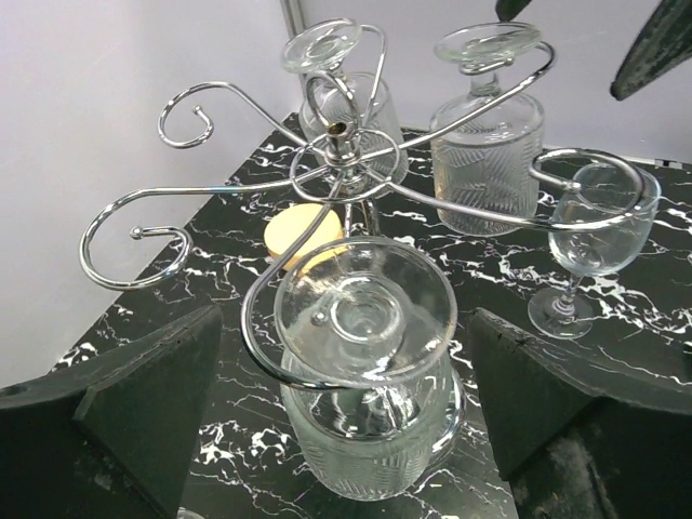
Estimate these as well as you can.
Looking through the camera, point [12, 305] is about 0.493 m away.
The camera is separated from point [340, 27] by 0.276 m.
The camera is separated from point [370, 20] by 0.725 m.
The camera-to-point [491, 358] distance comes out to 0.124 m.
